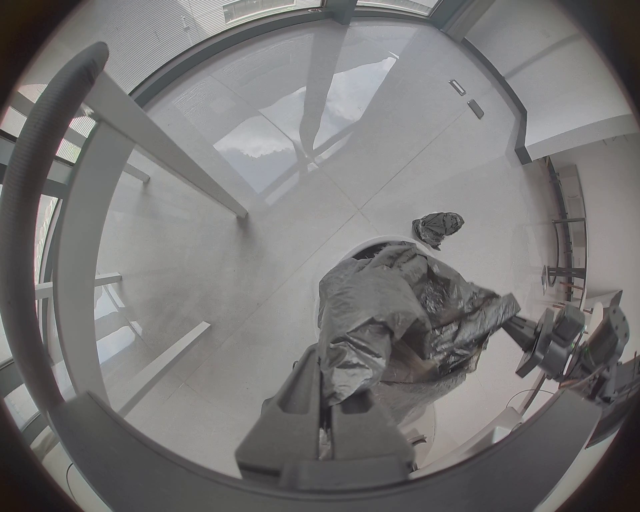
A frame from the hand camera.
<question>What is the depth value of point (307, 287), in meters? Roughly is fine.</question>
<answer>0.46 m</answer>
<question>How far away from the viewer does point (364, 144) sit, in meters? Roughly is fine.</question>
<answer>0.48 m</answer>
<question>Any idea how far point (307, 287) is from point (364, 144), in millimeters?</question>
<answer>471 mm</answer>
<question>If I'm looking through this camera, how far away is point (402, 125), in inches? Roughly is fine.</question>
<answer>20 in</answer>
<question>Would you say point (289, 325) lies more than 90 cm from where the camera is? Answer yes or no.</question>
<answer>no</answer>
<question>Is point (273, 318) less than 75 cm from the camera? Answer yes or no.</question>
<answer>yes</answer>
